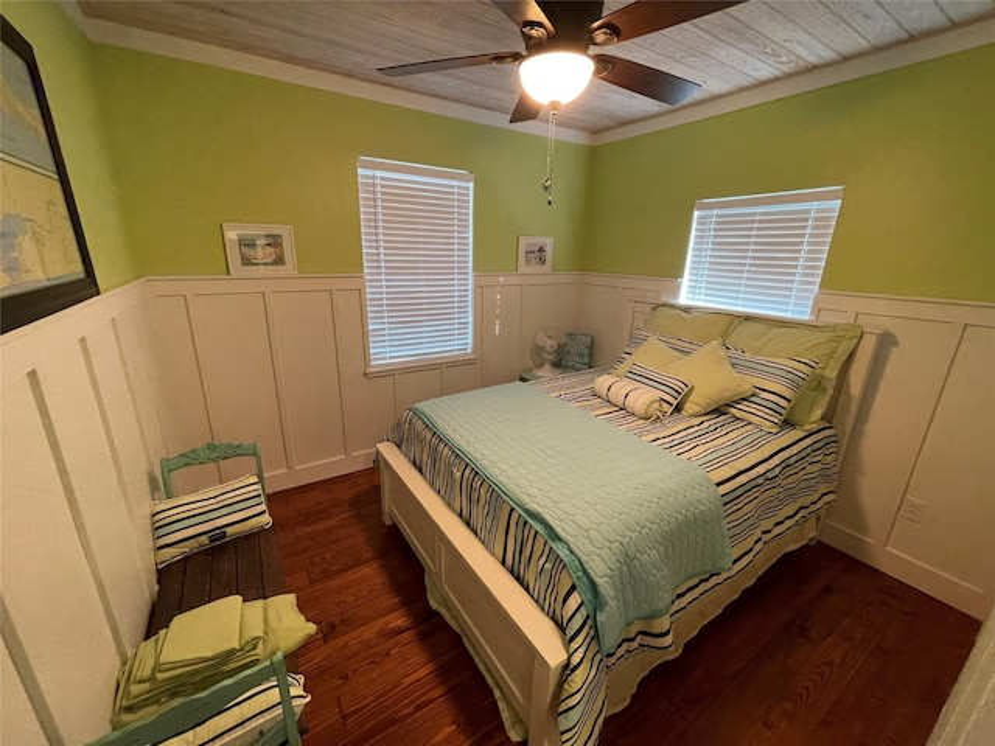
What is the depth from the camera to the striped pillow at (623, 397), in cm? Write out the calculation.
Opposite edges: (594, 379), (663, 413)
Physical size across the view ≈ 40.8 cm
Size in pixels = √((663 − 594)² + (413 − 379)²) = 77 px
Focal length ≈ 390 px
Distance from the camera = focal length × physical size ÷ size in pixels = 390 × 40.8 ÷ 77 = 206.6 cm
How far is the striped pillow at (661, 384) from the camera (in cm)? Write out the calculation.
Opposite edges: (631, 364), (678, 406)
Physical size across the view ≈ 32.9 cm
Size in pixels = √((678 − 631)² + (406 − 364)²) = 63 px
Distance from the camera = focal length × physical size ÷ size in pixels = 390 × 32.9 ÷ 63 = 203.7 cm
